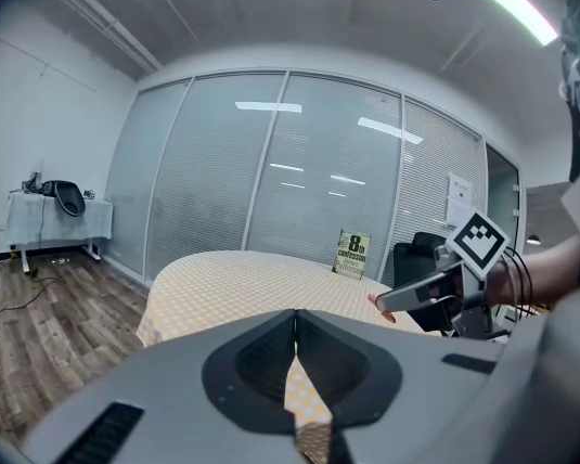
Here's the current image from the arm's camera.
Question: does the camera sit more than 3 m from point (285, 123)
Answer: no

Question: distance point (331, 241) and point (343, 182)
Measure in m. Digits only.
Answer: 0.46

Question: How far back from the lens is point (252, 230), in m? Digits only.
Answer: 1.26

